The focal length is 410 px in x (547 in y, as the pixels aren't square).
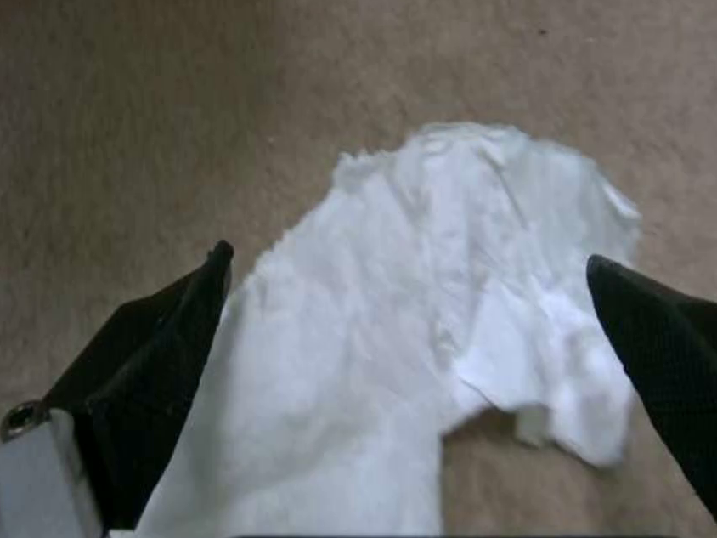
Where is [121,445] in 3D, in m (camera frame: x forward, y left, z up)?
(0.073, 0.041, -0.023)

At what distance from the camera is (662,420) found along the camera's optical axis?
0.09m

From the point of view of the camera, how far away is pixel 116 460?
73mm

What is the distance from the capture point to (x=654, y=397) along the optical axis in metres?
0.09

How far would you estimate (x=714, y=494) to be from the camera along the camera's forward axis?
0.242 ft

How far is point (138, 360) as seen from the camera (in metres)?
0.08

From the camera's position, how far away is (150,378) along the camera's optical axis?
3.17 inches

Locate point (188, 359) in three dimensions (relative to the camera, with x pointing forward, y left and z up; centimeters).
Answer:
(9.5, 3.8, -1.5)

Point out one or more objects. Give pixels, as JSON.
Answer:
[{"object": "crumpled white tissue", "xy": [413, 325]}]

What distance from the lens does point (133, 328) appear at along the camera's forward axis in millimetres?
87

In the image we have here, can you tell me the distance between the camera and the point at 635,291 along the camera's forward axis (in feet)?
0.31
